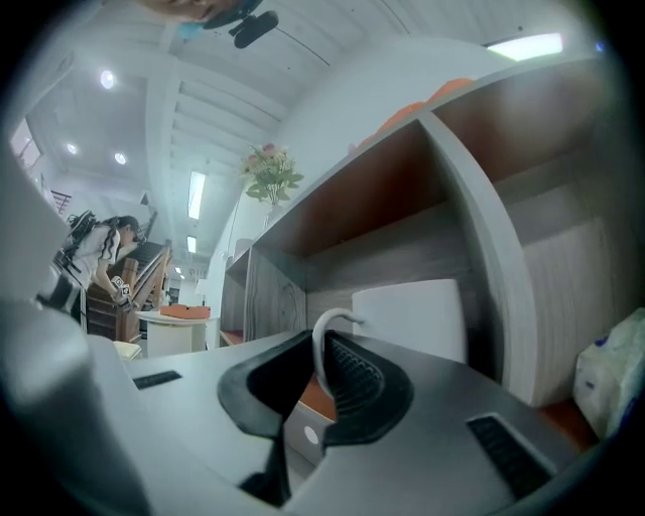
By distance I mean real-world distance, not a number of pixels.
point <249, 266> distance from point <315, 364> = 8.7 in
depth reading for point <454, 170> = 2.7 in
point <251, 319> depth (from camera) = 9.3 in
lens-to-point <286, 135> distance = 33.3 in
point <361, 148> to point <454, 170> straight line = 3.0 in
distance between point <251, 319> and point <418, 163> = 12.3 in
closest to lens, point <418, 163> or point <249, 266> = point <418, 163>
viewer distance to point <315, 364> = 3.7 in
